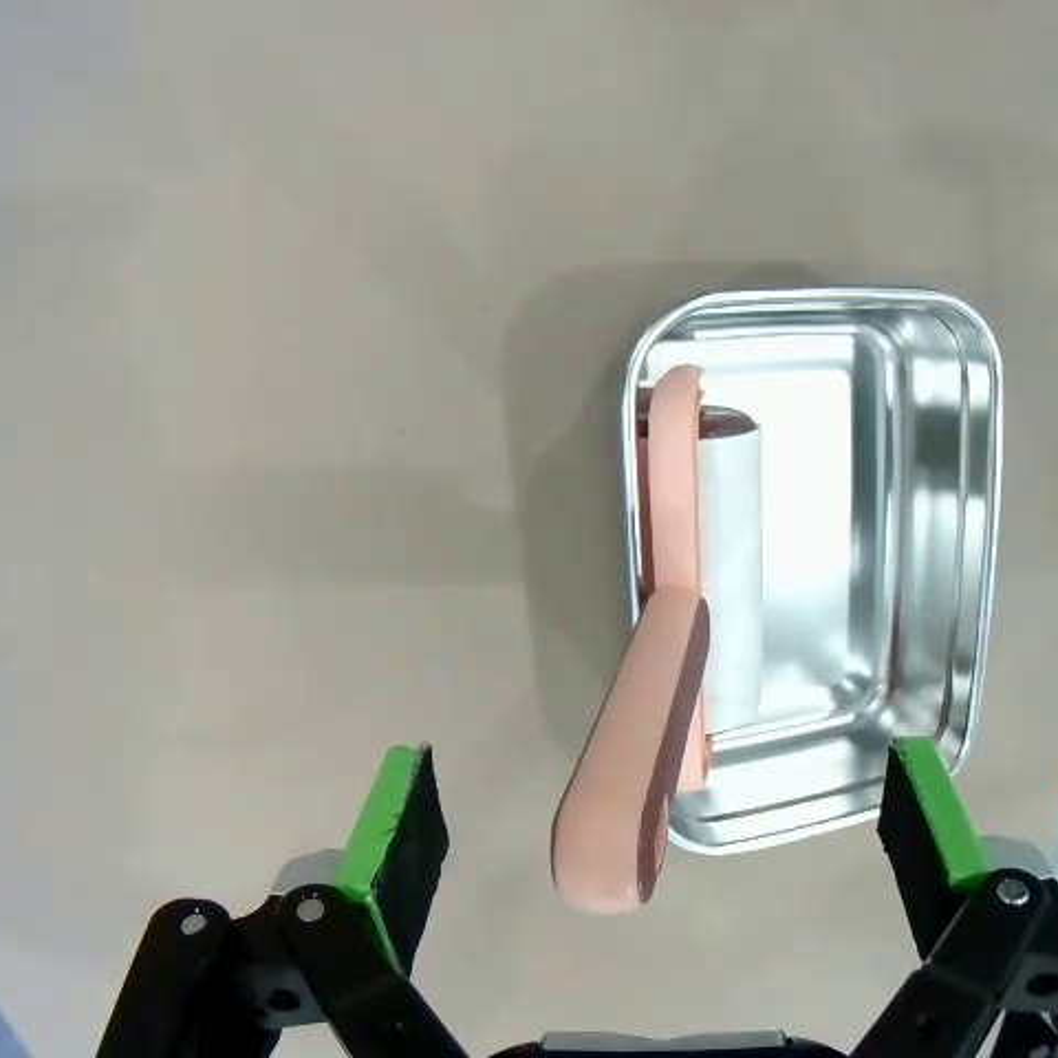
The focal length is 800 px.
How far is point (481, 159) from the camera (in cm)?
24.1
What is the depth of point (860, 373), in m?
0.29
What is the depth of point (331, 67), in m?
0.22
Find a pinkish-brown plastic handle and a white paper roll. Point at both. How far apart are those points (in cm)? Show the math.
Pinkish-brown plastic handle: at (611, 821), depth ≈ 13.2 cm
White paper roll: at (728, 450), depth ≈ 23.3 cm
Difference across the image ≈ 8.0 cm
Depth difference = 23.3 − 13.2 = 10.1 cm
Distance = √(difference across the image² + depth difference²) = √(8.0² + 10.1²) = 12.9 cm
